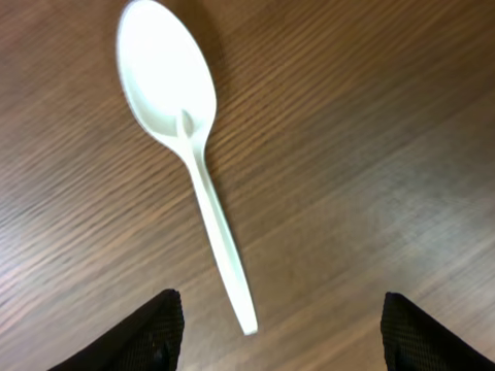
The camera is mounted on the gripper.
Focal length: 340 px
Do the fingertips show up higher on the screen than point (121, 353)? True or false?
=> True.
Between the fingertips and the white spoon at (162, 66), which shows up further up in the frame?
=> The white spoon at (162, 66) is further up in the frame.
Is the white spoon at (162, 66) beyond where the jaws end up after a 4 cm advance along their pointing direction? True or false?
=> True.
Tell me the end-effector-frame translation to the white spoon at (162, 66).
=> It's 5.1 cm left, 5.8 cm up and 7.8 cm forward in the gripper's frame.
